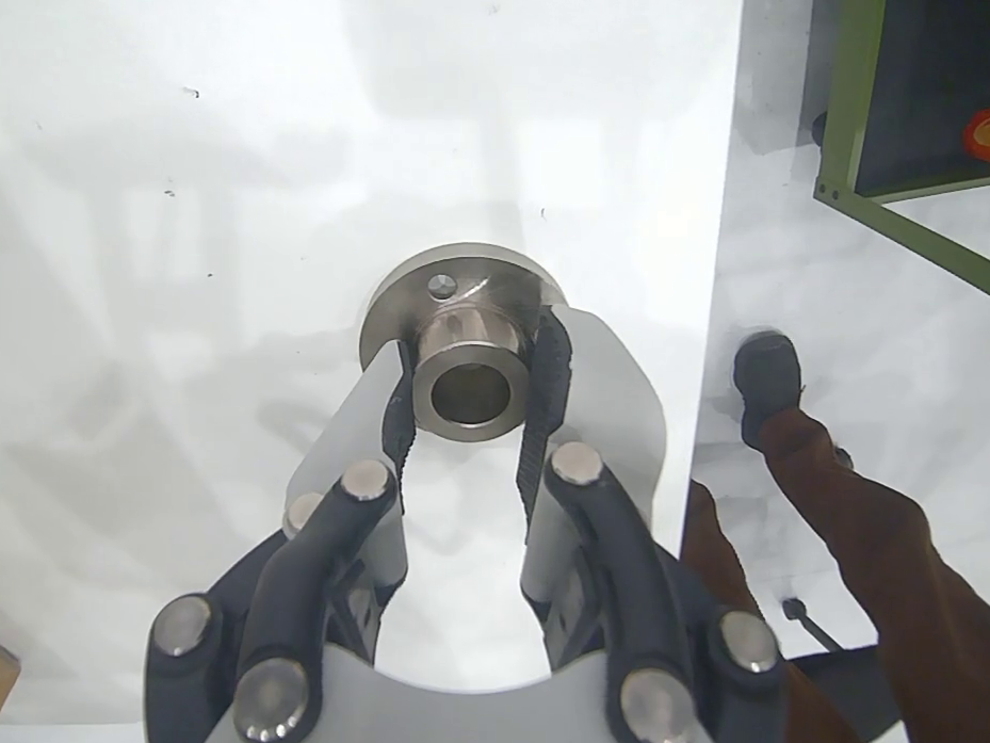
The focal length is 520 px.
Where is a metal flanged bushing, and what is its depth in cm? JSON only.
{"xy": [465, 304], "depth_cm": 11.9}
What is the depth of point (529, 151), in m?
0.108
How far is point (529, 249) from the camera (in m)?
0.121
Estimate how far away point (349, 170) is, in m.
0.110
